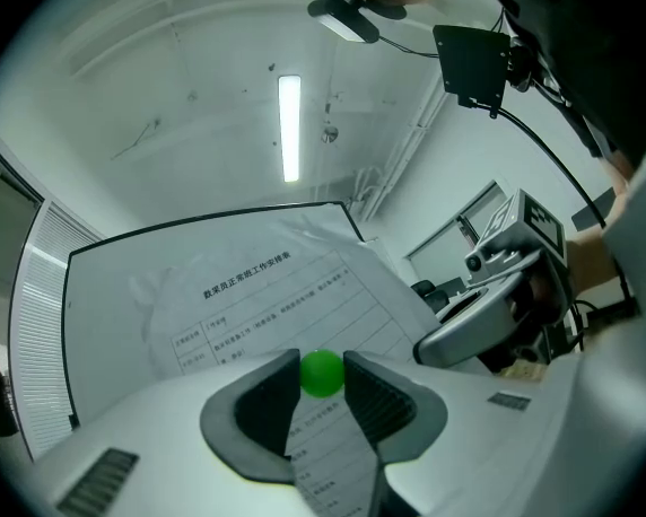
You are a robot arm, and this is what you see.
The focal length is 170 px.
Tell me the distance from the viewpoint to the surface at (203,193). In meters, please.

2.58 metres from the camera.

How far do you reckon the surface at (429,169) is from the surface at (203,193)? In meters, please.

approx 4.08 metres

How long would a straight line from the surface at (425,151) to the surface at (220,161) be? In meters, please.

Straight line: 3.50 metres.

Where along the depth axis is the surface at (220,161), counting from the camera? In meters, please.

That's 2.25 metres.

What distance separates the surface at (462,203) from the camera? In meters, please.

2.34 metres or so.

Check whether the distance from the camera to the surface at (425,151) exceeds 1 metre.

yes

distance from camera to the surface at (220,187)? In meters, please.

About 2.65 metres from the camera.

From where this photo was taken, how far away is the surface at (295,378)? In meters, please.

Around 0.10 metres.

